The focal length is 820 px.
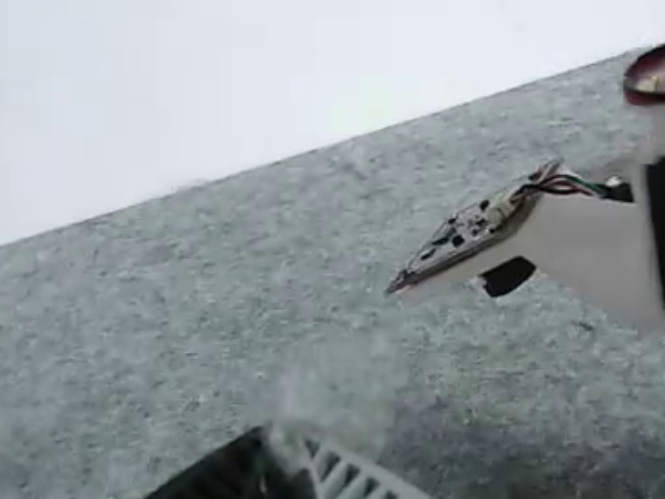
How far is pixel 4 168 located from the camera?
0.43 metres

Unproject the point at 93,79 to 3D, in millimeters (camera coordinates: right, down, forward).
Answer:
(-119, -85, 420)

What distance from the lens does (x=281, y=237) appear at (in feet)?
1.29

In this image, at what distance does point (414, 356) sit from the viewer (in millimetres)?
303

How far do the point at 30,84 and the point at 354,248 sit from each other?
18.2cm

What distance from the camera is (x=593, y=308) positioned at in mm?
307

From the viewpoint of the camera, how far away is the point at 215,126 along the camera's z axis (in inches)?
17.61

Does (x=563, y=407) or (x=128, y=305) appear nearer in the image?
(x=563, y=407)

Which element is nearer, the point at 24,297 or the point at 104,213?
the point at 24,297

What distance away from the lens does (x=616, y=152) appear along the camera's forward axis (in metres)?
0.40

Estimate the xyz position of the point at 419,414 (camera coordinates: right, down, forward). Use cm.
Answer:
(3.0, 5.6, 27.8)

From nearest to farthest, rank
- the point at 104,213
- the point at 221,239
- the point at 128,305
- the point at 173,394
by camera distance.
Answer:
the point at 173,394 < the point at 128,305 < the point at 221,239 < the point at 104,213

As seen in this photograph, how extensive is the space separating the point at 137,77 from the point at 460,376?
9.34 inches

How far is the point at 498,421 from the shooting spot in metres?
0.27

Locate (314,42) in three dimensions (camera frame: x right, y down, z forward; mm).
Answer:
(-10, -108, 440)

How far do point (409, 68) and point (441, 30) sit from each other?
0.03 meters

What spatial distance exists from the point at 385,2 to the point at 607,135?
133 millimetres

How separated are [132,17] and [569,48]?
24.2 centimetres

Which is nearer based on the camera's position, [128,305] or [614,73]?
[128,305]

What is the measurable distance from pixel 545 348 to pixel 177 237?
20.0 cm

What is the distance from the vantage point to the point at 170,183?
456 millimetres

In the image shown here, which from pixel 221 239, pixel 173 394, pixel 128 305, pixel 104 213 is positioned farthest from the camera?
pixel 104 213

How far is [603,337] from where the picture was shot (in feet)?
0.96
